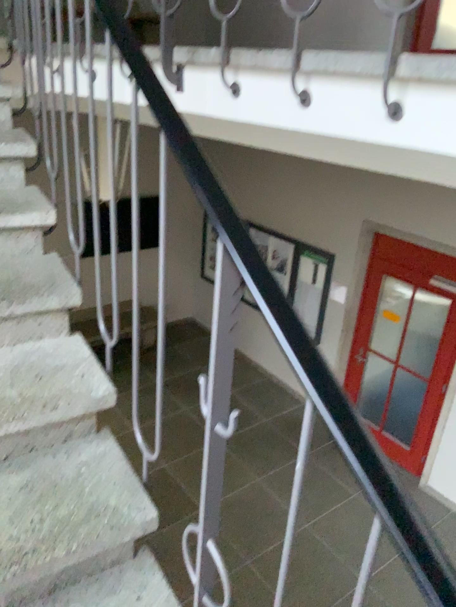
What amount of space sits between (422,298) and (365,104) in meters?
3.89

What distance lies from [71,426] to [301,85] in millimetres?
1139

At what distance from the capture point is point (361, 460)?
63cm

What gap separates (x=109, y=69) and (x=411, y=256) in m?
3.68

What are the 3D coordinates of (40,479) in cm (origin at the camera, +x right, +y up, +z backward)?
(-46, -45, -125)

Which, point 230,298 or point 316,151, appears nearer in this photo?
point 230,298

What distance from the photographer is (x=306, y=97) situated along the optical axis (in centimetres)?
142

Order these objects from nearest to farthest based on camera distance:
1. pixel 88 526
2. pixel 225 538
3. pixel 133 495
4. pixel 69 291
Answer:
1. pixel 88 526
2. pixel 133 495
3. pixel 69 291
4. pixel 225 538

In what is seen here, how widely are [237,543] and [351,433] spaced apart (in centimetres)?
407

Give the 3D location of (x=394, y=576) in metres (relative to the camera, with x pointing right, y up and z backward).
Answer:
(1.27, -2.13, -3.86)

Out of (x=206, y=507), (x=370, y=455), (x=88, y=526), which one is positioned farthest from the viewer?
(x=88, y=526)

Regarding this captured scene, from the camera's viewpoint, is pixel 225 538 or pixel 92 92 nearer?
pixel 92 92

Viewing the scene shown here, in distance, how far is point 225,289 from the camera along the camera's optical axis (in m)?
0.80

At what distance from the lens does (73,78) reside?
65.4 inches

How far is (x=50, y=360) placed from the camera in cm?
142

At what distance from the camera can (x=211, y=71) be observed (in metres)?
1.65

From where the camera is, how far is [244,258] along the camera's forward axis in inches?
28.7

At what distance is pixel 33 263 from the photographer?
1.63m

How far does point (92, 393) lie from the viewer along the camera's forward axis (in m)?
1.36

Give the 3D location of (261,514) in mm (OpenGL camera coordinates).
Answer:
(312, -1993, -4629)

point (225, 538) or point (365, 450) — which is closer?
point (365, 450)

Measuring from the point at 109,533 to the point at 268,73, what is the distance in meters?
1.30

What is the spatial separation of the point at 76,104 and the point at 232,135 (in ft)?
1.74
